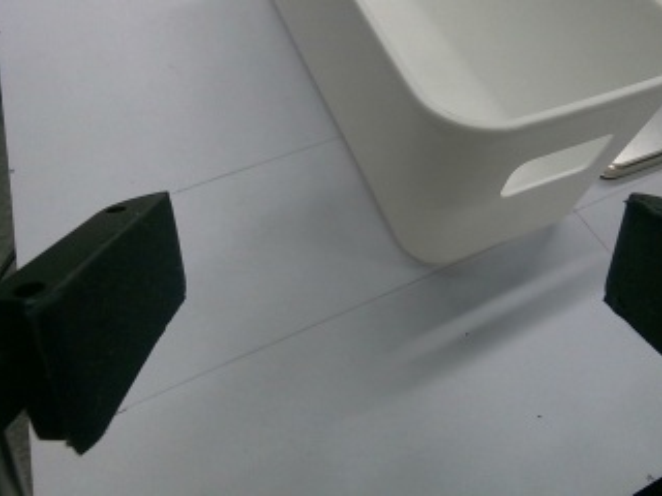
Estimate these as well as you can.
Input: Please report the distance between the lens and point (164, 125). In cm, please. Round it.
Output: 25 centimeters
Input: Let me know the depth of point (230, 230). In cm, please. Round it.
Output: 22 centimeters
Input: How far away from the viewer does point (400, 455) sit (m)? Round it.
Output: 0.16 meters
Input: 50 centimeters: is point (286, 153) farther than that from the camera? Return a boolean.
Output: false
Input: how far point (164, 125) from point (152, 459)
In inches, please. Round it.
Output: 7 inches
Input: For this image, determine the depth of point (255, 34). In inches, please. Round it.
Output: 11 inches
